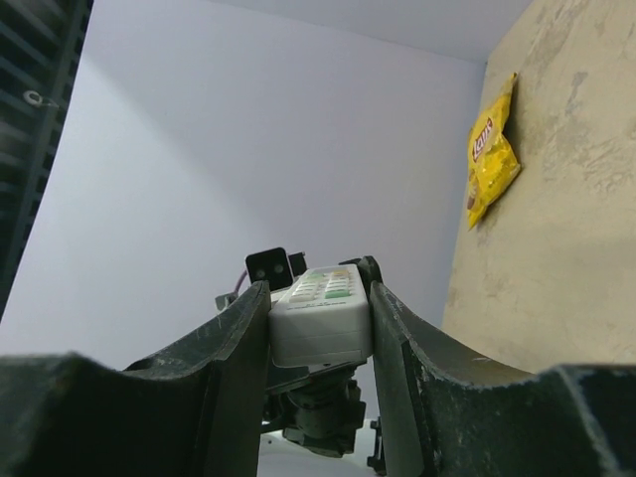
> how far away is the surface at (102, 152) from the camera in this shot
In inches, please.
about 33.4 in
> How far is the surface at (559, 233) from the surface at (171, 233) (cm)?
about 71.6 cm
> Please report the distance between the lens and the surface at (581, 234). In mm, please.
about 438 mm
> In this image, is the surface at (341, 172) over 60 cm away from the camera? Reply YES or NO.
YES
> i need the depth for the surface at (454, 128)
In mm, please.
about 891 mm
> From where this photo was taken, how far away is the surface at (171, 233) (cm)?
about 83.6 cm
